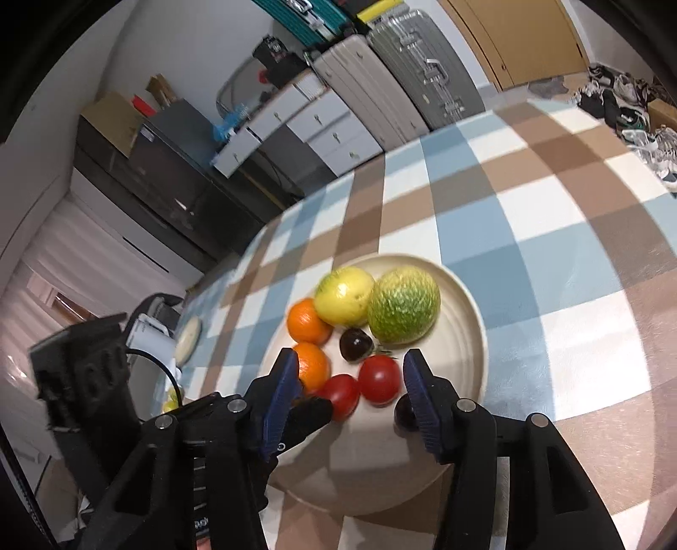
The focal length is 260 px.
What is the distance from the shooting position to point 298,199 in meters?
2.199

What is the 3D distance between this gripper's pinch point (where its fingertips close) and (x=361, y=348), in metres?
0.066

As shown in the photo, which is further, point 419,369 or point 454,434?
point 419,369

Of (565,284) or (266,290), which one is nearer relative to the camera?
(565,284)

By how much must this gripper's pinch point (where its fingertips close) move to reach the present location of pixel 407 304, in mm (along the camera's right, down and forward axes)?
(35, -29, 31)

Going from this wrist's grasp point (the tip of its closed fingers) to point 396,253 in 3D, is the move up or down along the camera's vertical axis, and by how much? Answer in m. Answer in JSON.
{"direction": "up", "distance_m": 0.069}

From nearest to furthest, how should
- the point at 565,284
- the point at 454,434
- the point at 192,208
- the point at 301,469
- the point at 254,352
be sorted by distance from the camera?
the point at 454,434 < the point at 565,284 < the point at 301,469 < the point at 254,352 < the point at 192,208

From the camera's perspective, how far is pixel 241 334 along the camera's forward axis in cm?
37.6

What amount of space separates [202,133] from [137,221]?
1.664 meters

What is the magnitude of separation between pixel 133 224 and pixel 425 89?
3.568 meters

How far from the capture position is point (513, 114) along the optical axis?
259mm

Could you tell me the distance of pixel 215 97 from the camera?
5.266ft

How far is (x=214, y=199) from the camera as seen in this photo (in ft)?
6.359

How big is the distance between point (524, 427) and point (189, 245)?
3357 mm

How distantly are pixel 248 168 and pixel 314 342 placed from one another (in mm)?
2157

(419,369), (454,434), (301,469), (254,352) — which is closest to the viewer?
(454,434)

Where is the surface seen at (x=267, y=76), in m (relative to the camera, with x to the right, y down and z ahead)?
(-0.527, -1.367, 1.150)

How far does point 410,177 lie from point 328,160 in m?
1.473

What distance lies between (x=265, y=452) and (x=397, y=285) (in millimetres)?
124

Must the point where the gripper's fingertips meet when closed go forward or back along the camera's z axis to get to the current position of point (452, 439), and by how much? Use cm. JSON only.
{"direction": "back", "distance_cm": 6.2}

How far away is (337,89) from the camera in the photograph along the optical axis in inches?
45.33

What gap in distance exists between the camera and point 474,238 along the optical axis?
0.205m

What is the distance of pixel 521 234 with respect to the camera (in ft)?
0.574

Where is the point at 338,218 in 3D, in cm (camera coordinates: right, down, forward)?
(-1.8, -11.1, 38.0)

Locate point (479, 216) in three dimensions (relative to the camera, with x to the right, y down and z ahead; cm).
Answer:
(12.0, -7.1, 21.3)

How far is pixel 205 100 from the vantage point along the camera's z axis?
1.612 metres

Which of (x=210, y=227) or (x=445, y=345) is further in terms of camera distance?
(x=210, y=227)
